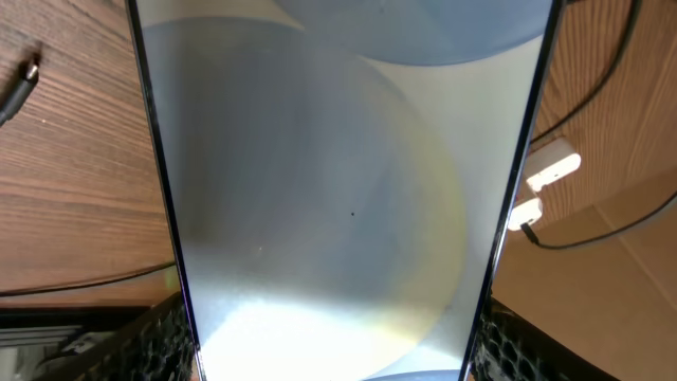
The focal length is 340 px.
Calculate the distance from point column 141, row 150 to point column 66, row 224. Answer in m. 0.096
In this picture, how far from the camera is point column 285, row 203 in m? 0.076
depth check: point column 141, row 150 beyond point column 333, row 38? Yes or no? yes
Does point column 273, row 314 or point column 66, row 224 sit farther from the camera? point column 66, row 224
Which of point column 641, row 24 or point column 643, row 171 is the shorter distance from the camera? point column 641, row 24
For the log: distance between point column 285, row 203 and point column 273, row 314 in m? 0.031
